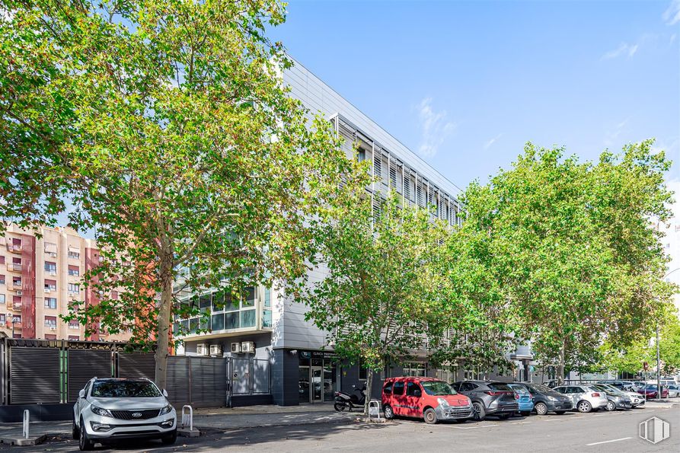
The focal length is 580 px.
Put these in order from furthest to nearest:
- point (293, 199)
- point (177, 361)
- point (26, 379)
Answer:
point (177, 361) > point (26, 379) > point (293, 199)

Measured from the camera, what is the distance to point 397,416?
22750 mm

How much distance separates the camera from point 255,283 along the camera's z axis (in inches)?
782

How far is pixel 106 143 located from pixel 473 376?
45446 millimetres

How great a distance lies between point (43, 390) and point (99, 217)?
340 inches

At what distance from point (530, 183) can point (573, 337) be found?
9228mm

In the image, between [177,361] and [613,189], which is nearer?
[177,361]

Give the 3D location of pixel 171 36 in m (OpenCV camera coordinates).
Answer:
(-5.10, -5.77, 17.44)

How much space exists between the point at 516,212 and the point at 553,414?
459 inches

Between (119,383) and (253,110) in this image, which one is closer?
(119,383)

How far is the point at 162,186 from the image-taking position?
55.5 ft

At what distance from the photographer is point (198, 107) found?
16.3 m

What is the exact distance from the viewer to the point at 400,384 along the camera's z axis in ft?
73.8

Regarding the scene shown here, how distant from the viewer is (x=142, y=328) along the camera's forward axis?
2058 cm

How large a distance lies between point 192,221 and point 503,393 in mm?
14805

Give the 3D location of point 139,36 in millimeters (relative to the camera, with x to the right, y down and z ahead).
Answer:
(-5839, -5528, 16766)

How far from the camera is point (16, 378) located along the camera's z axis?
2161 centimetres

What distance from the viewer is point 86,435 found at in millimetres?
13008

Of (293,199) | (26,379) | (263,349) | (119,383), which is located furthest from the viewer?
(263,349)

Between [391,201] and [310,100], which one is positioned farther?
[310,100]

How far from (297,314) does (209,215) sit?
1514cm

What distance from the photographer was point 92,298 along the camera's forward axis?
77688 millimetres

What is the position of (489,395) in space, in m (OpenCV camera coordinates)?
(6.07, 6.88, 23.41)
